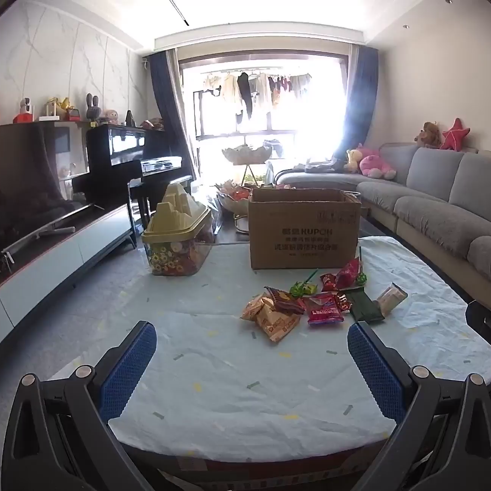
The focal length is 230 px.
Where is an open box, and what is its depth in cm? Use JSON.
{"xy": [304, 234], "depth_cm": 46.1}
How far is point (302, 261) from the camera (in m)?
0.49
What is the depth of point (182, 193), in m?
0.52
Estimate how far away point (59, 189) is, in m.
1.23
